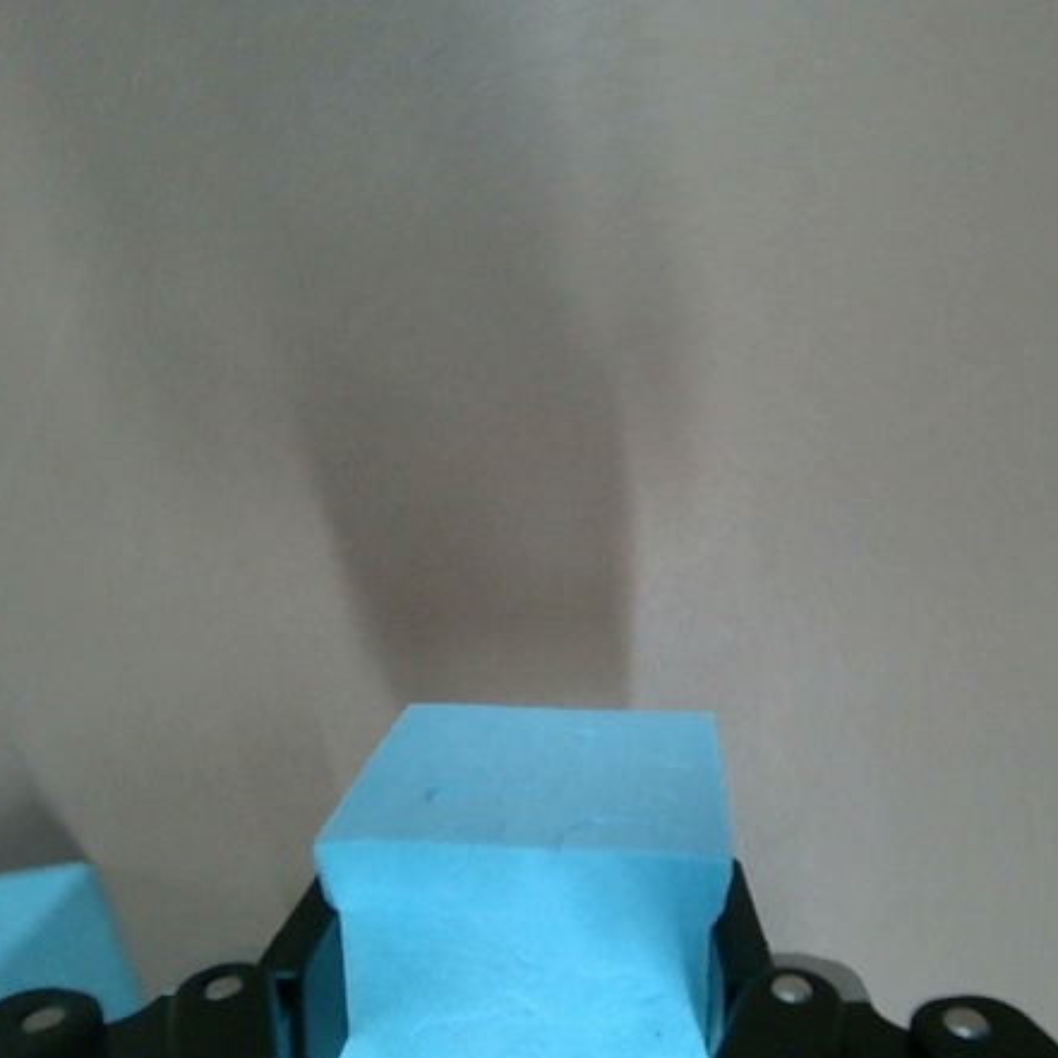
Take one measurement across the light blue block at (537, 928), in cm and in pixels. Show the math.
Real size ≈ 5.4 cm
Endpoints: (344, 928), (711, 928)
Size in pixels = 711 − 344 = 367 px
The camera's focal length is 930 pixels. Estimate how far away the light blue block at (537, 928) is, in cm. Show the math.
Depth = focal length × real size / size in pixels = 930 × 5.4 / 367 = 13.7 cm
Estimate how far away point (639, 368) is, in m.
0.233
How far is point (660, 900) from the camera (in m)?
0.132
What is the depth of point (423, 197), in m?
0.221
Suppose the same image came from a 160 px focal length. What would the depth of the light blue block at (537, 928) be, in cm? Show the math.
Depth = focal length × real size / size in pixels = 160 × 5.4 / 367 = 2.4 cm
